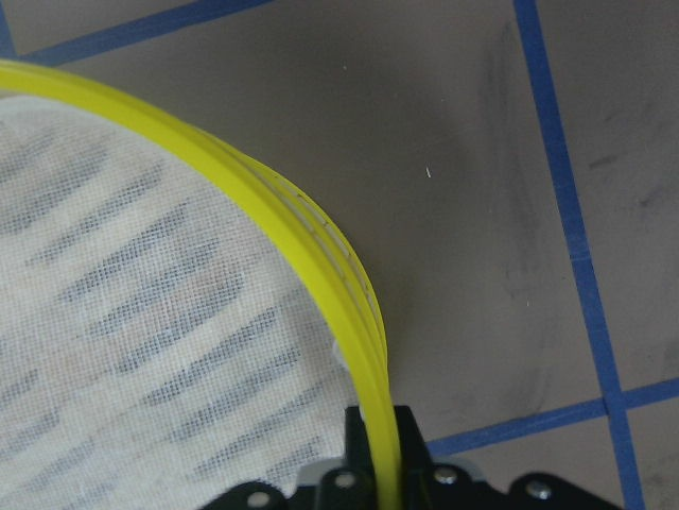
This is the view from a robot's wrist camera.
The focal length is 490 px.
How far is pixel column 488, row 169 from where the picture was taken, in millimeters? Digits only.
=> 234
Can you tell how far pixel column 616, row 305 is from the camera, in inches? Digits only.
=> 9
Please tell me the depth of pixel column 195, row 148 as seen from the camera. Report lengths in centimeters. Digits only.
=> 11
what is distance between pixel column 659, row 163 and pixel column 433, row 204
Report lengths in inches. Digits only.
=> 4
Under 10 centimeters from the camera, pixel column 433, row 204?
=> No
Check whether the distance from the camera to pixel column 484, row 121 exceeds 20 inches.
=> No
